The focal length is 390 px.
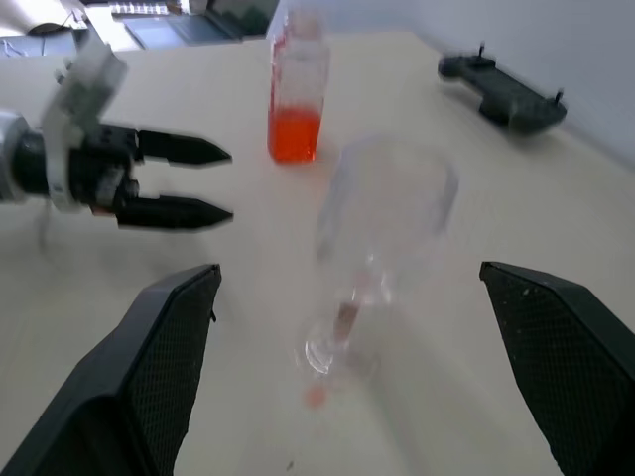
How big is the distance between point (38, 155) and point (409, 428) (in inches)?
12.76

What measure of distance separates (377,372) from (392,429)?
42mm

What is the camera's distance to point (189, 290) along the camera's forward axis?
82 millimetres

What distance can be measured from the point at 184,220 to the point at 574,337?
278 mm

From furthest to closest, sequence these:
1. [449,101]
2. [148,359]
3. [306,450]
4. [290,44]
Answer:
1. [449,101]
2. [290,44]
3. [306,450]
4. [148,359]

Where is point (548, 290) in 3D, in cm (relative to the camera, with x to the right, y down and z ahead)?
(4.6, 1.0, 7.6)

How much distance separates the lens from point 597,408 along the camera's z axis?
0.062 meters

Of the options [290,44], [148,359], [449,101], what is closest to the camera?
[148,359]

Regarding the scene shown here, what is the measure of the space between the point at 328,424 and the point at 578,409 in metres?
0.224

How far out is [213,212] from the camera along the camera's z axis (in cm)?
30.9

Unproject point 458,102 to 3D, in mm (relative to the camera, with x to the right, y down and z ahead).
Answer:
(240, -225, 646)

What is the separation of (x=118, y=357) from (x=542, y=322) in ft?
0.255

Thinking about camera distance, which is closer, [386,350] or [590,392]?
[590,392]

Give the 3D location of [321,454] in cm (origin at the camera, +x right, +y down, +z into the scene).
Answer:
(0.5, 14.0, 25.2)

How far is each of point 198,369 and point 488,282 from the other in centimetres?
7.4

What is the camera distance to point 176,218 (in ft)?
0.984

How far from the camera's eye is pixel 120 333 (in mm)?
66

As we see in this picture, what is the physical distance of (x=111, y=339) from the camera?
0.065 metres

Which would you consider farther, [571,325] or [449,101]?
[449,101]

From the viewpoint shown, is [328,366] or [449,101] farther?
[449,101]

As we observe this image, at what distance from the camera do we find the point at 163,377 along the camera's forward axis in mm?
67

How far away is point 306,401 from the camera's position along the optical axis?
0.901 ft

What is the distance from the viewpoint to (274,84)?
0.413 meters
